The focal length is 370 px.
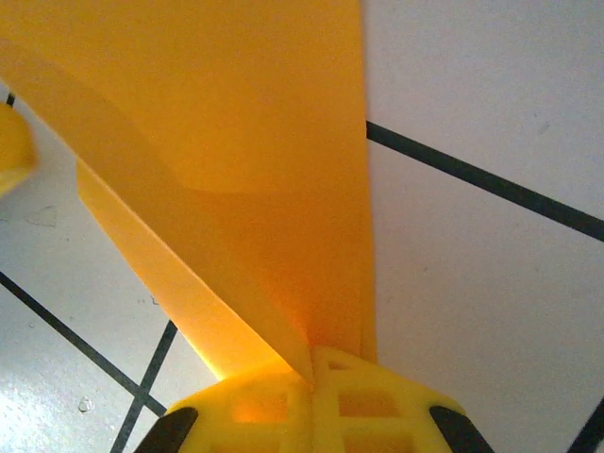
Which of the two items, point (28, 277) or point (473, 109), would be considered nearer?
point (473, 109)

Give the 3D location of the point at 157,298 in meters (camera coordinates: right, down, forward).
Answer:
(-0.044, 0.021, 0.114)

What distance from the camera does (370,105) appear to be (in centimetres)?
9.3

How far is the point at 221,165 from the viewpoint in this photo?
104mm

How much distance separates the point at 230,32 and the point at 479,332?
10.1cm

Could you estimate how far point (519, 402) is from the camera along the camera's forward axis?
0.081 metres

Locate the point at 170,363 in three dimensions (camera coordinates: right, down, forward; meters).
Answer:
(-0.040, 0.040, 0.112)

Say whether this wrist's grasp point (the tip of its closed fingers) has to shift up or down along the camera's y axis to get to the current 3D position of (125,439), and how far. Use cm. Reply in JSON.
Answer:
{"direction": "down", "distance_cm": 3.2}

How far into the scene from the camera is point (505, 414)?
8.2cm

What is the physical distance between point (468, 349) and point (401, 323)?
1.6cm

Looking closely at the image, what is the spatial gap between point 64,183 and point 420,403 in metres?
0.129

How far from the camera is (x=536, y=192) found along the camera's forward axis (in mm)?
81

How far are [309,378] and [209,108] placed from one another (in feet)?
0.252

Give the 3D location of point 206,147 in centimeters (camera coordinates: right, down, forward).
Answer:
(-2.7, -2.4, 10.6)

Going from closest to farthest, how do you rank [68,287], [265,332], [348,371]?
1. [348,371]
2. [265,332]
3. [68,287]

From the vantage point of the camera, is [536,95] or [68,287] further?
[68,287]

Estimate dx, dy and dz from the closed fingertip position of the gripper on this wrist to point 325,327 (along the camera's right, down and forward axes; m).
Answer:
(0.004, -0.010, 0.002)

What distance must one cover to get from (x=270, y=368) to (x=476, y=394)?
0.047 meters

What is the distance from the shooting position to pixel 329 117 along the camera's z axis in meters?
0.095

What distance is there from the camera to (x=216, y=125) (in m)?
0.105

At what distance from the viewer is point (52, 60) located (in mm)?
127

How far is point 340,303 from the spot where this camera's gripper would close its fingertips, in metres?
0.018

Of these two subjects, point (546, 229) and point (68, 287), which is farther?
point (68, 287)

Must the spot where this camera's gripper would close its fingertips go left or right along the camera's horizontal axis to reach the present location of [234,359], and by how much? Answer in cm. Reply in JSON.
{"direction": "left", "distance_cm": 2.1}

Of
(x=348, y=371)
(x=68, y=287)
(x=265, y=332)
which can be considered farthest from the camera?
(x=68, y=287)

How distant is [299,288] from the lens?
97 mm

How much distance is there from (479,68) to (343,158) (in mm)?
37
